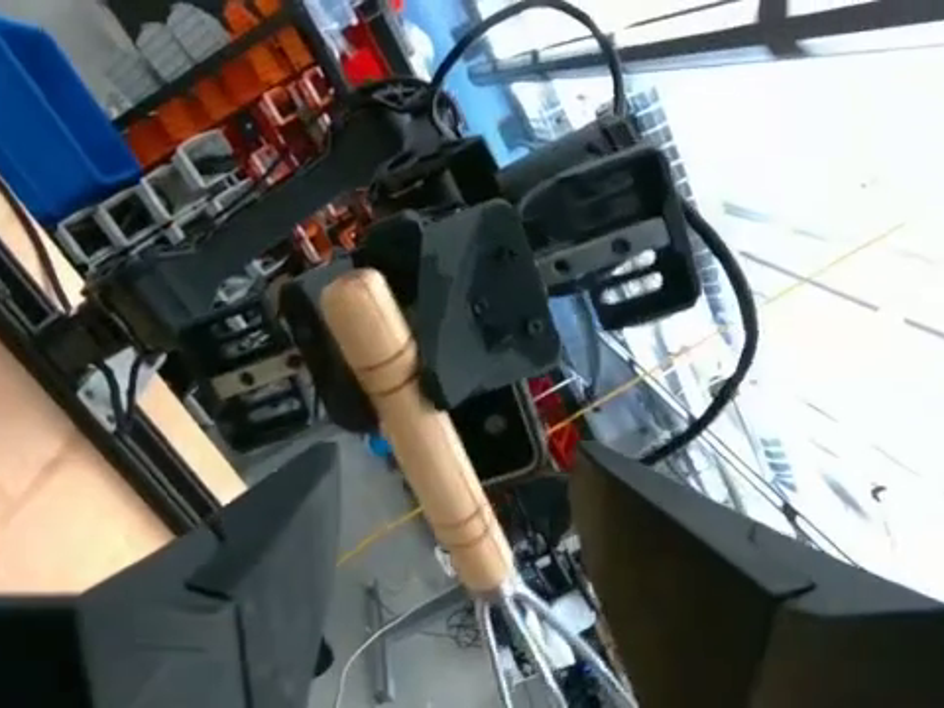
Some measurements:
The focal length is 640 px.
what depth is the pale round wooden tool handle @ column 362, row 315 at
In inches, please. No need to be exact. That's 6 inches.
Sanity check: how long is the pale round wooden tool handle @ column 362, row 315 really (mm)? I'd put the pale round wooden tool handle @ column 362, row 315 at 94 millimetres.
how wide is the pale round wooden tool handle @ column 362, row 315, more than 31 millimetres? No.
